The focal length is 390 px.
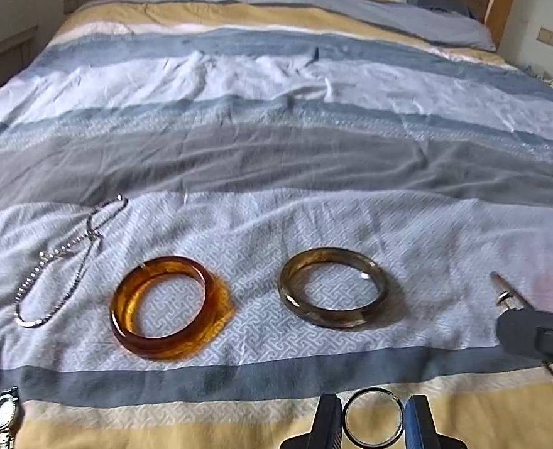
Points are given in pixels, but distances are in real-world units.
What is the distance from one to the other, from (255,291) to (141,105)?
1.382ft

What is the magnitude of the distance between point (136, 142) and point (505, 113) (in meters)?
0.66

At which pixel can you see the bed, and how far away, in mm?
(301, 179), 373 mm

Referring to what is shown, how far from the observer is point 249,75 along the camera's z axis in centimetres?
67.1

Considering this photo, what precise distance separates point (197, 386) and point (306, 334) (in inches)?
2.91

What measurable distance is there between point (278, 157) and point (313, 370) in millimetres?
252

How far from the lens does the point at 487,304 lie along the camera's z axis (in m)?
0.26

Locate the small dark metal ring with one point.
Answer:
(374, 428)

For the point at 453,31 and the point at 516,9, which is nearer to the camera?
the point at 453,31

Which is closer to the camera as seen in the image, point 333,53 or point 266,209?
point 266,209

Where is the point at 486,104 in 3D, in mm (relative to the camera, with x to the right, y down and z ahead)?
(408, -268, 690)

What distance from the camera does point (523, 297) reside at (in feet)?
0.85

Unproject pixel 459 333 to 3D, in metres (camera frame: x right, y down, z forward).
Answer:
(0.121, 0.072, 0.231)

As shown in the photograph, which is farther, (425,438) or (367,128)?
(367,128)

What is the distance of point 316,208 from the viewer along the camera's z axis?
336 mm

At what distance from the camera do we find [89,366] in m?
0.21

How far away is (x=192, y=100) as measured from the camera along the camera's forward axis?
0.56m

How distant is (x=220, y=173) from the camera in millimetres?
380

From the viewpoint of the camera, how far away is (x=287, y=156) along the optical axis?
1.356 ft
